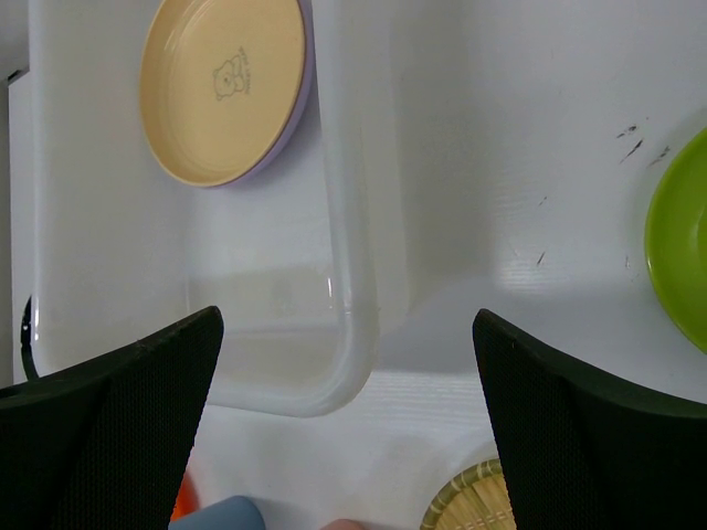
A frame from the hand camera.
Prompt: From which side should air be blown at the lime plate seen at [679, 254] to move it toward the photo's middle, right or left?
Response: right

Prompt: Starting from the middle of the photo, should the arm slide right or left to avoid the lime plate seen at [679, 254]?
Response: left

